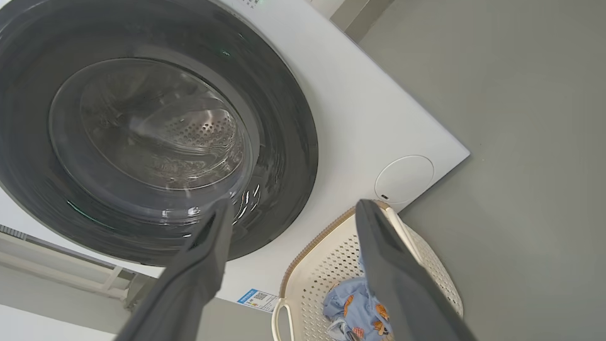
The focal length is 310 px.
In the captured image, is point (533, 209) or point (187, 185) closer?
point (533, 209)

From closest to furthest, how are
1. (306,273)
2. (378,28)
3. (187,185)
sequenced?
(187,185), (306,273), (378,28)

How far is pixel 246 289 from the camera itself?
2.233 ft

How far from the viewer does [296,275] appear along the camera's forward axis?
0.603m

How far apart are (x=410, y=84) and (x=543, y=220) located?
44.2 cm

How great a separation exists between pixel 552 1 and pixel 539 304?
21.01 inches

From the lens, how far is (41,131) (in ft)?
1.304

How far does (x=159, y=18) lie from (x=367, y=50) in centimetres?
83.2

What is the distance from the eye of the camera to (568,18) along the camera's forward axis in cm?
53.3

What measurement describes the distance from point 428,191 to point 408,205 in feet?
0.152

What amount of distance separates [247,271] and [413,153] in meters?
0.396

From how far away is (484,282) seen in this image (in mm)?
462

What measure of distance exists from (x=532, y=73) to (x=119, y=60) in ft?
2.110

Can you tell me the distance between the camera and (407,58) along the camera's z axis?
2.742 ft

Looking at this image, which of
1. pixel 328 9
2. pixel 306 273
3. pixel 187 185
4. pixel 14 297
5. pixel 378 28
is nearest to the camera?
pixel 187 185

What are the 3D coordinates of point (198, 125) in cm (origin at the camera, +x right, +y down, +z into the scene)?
(-16.3, -6.9, 47.5)

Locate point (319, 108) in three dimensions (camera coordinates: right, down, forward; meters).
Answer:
(0.023, -0.088, 0.443)

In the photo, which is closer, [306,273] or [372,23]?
[306,273]

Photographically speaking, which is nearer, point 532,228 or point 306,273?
point 532,228

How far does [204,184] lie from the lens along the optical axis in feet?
1.772

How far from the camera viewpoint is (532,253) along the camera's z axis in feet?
1.414

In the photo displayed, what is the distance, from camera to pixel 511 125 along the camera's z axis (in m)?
0.533

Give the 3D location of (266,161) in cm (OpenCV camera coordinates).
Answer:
(-5.4, -1.3, 45.4)
